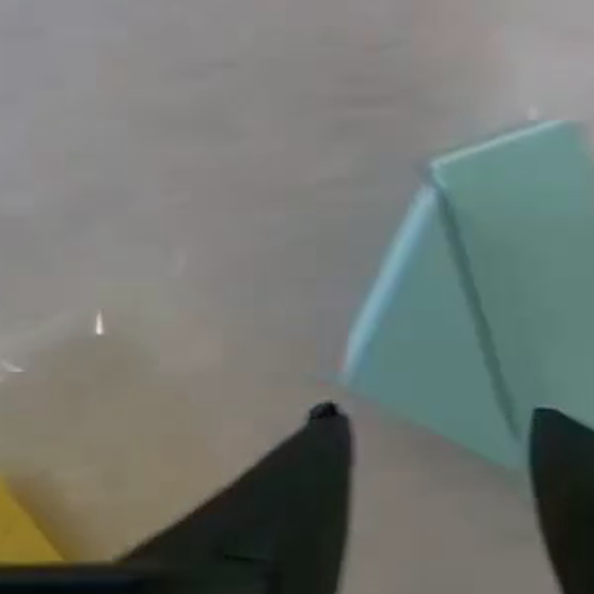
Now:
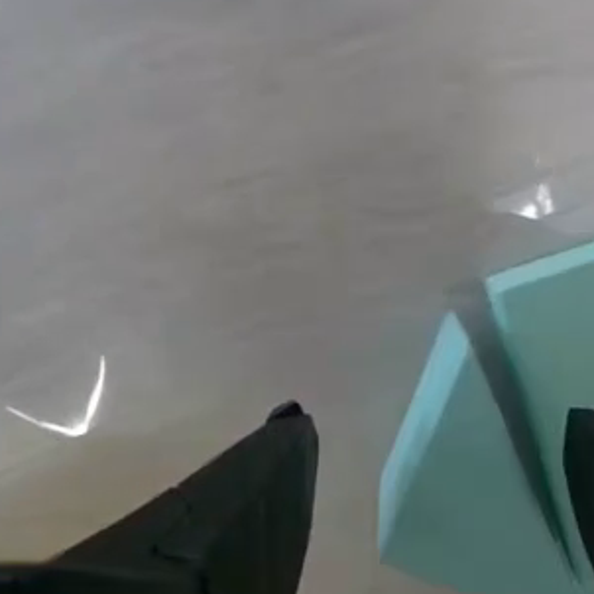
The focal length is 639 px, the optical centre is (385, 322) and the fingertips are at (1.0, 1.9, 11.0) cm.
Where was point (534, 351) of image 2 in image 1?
[474, 222]
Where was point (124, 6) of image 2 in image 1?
out of view
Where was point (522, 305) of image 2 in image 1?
[461, 179]
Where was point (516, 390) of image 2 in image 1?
[459, 260]
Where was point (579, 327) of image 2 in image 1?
[513, 200]
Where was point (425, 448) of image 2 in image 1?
[387, 308]
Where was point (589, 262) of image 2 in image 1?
[520, 140]
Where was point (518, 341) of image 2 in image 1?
[460, 213]
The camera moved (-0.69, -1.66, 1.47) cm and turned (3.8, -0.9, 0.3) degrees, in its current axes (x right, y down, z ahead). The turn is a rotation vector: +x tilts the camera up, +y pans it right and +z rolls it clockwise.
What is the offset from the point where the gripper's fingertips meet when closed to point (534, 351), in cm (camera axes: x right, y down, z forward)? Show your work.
Match in image 1: (474, 222)
Lens distortion: small
Without the rotation = (474, 222) rotated by (-3.8, 0.9, -0.3) degrees = (483, 264)
Disparity in y = 264 - 351 = -87 px
Pixels from centre = 264 - 322 = -58 px
Depth = (focal length * move down - pixels from centre * move ahead) / disparity = (639 * (-1.66) - (-58) * 1.47) / (-87) = (-1060.74 - (-85.26)) / (-87) = -975.48 / (-87) = 11.2 cm
Right of the camera = (x - centre x) * depth / focal length = (534 - 385) * 11.2 / 639 = 2.6 cm
Down from the camera = (y - centre y) * depth / focal length = (351 - 322) * 11.2 / 639 = 0.5 cm
From the fingertips = (right, down, depth) - fingertips = (2.6, 0.5, 11.2) - (1.0, 1.9, 11.0) = (1.6, -1.4, 0.2) cm
Is that point where the fingertips would close? maybe
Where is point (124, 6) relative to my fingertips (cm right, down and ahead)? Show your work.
Match in image 1: out of view, so can't triangulate
Depth by eye ≈ 11.5 cm
Right of the camera = (x - centre x) * depth / focal length = (124 - 385) * 11.5 / 639 = -4.7 cm
Down from the camera = (y - centre y) * depth / focal length = (6 - 322) * 11.5 / 639 = -5.7 cm
From the fingertips = (right, down, depth) - fingertips = (-4.7, -5.7, 11.5) - (1.0, 1.9, 11.0) = (-5.7, -7.6, 0.5) cm
Is that point where the fingertips would close? no
